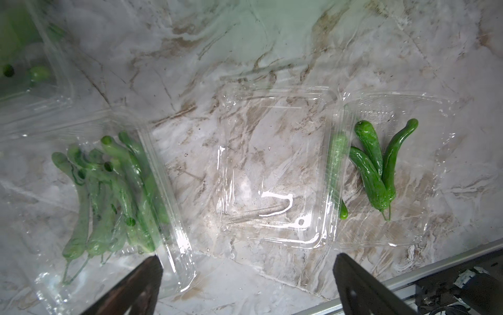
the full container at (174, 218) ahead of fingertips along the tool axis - 0.11 m
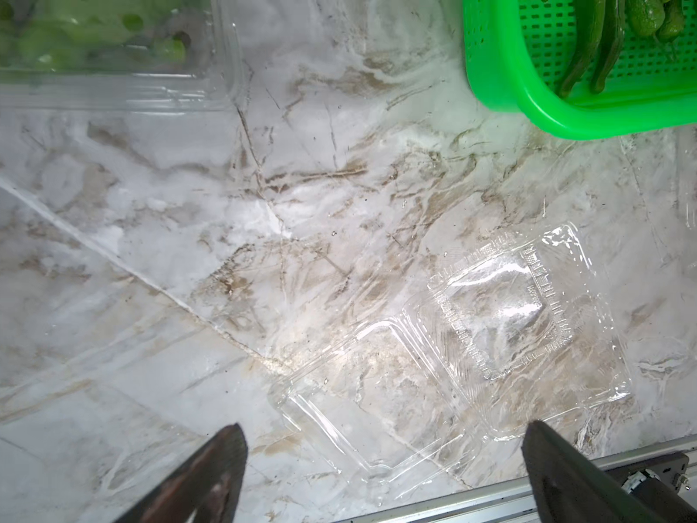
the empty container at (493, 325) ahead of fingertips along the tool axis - 0.18 m
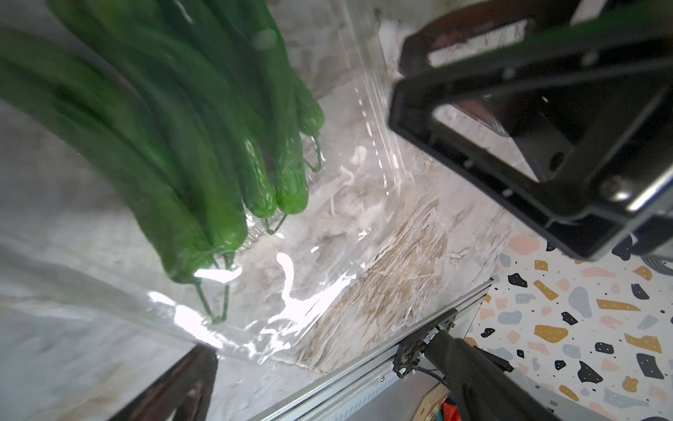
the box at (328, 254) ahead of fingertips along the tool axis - 0.12 m
